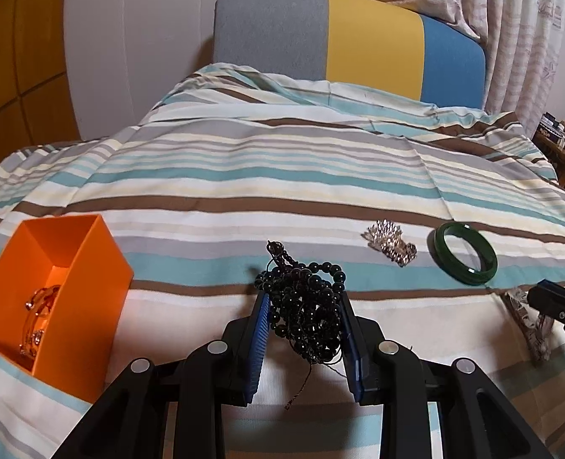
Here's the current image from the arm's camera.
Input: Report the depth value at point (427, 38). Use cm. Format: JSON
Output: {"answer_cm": 66.4}
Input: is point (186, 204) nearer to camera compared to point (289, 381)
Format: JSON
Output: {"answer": false}
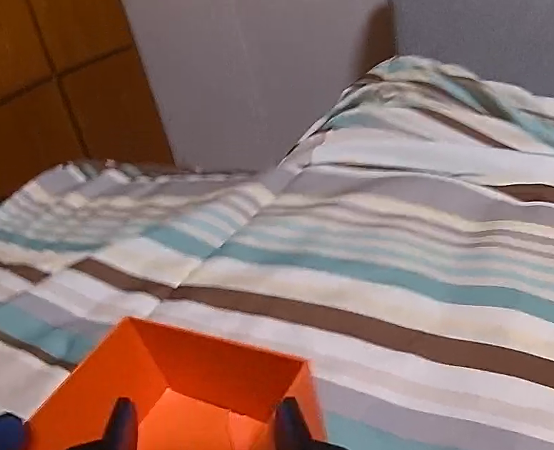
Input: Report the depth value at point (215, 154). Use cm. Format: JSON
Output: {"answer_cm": 159.3}
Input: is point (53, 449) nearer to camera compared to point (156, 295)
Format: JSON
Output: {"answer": true}
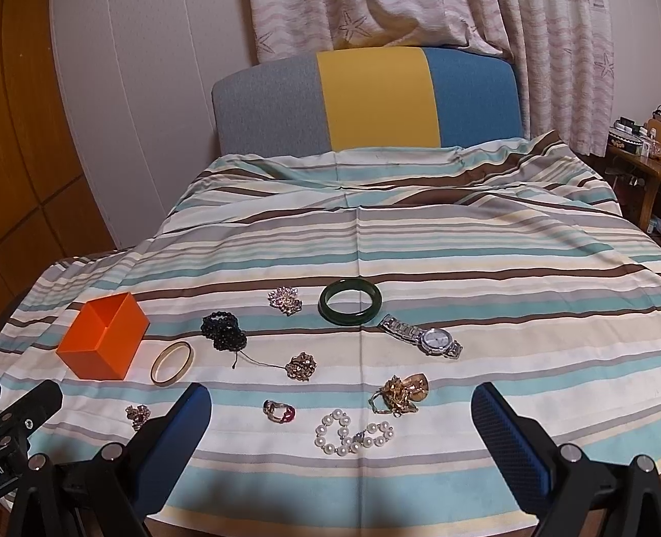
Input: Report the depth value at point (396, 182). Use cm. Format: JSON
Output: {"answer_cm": 94.1}
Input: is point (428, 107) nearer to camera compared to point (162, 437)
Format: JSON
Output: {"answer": false}
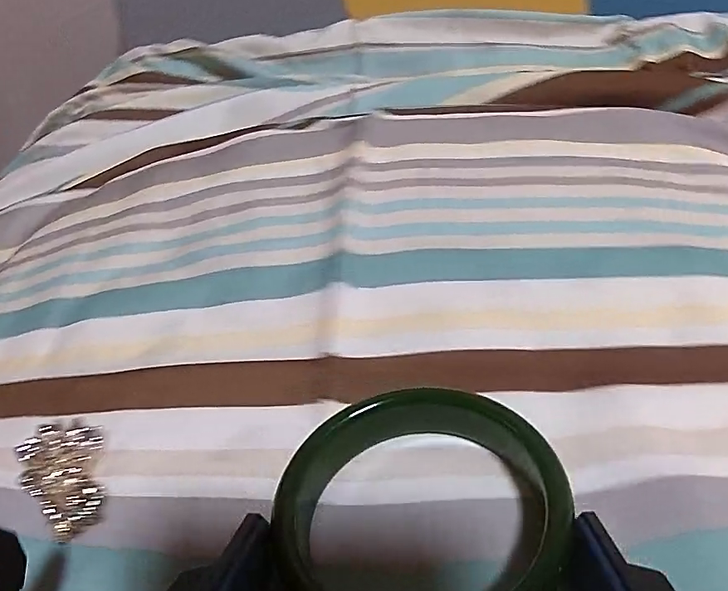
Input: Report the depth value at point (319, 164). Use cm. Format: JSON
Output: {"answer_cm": 25.4}
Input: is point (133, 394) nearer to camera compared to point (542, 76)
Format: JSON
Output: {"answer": true}
